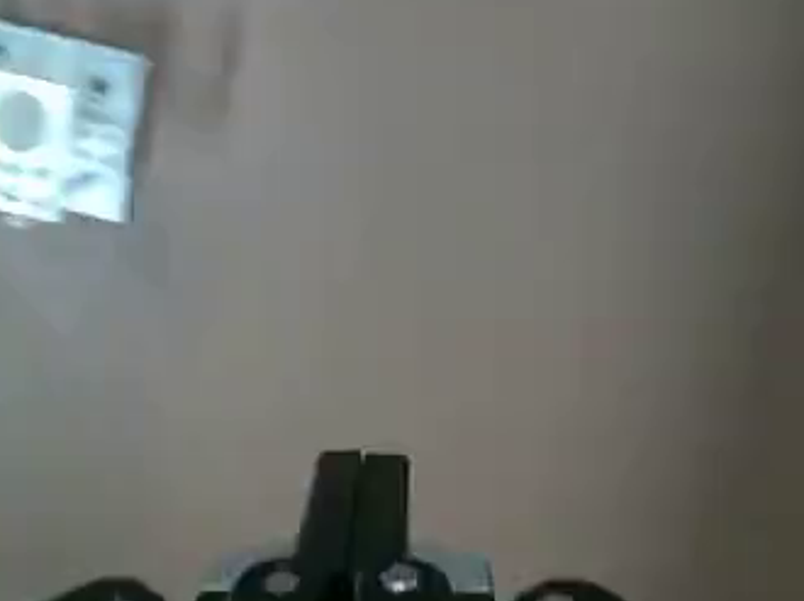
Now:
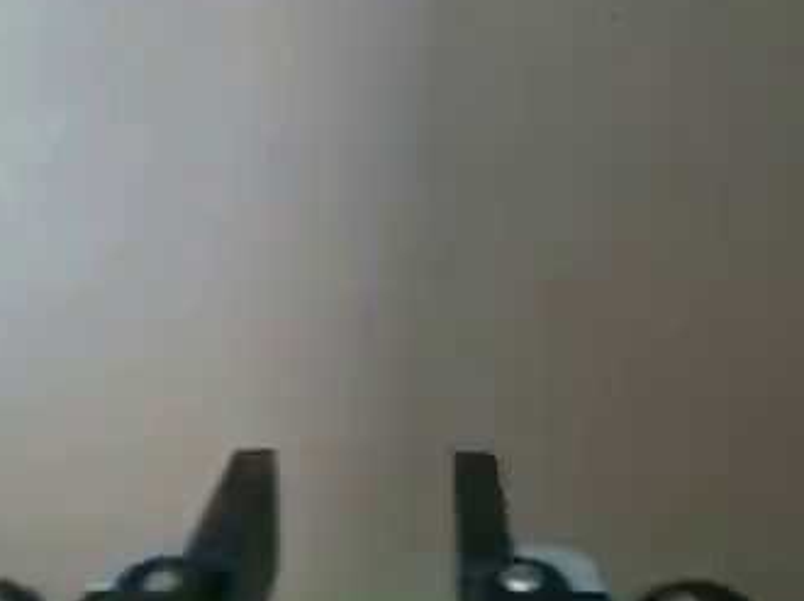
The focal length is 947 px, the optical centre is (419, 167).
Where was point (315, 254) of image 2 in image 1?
[624, 446]
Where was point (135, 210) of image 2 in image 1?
[426, 392]
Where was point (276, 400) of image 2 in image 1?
hidden
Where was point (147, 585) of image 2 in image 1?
on the gripper
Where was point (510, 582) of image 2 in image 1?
on the gripper
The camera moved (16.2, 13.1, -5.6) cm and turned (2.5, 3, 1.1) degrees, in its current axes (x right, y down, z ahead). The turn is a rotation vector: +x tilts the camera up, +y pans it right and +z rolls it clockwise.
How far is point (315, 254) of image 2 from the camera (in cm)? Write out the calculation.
In image 1: (624, 446)
Lens distortion: small
Corrected for the turn = (624, 446) rotated by (-2.5, -3, -1.1) degrees = (581, 485)
Shift in x = 581 − 315 = 266 px
Pixels from centre = 581 − 419 = 162 px
Depth = (focal length × move right − pixels from centre × move ahead) / shift = (947 × 16.2 − 162 × (-5.6)) / 266 = (15341.4 − (-907.2)) / 266 = 16248.6 / 266 = 61.1 cm
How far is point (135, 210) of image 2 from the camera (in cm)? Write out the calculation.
In image 1: (426, 392)
Lens distortion: small
Corrected for the turn = (426, 392) rotated by (-2.5, -3, -1.1) degrees = (381, 437)
Shift in x = 381 − 135 = 246 px
Pixels from centre = 381 − 419 = -38 px
Depth = (focal length × move right − pixels from centre × move ahead) / shift = (947 × 16.2 − (-38) × (-5.6)) / 246 = (15341.4 − 212.8) / 246 = 15128.6 / 246 = 61.5 cm
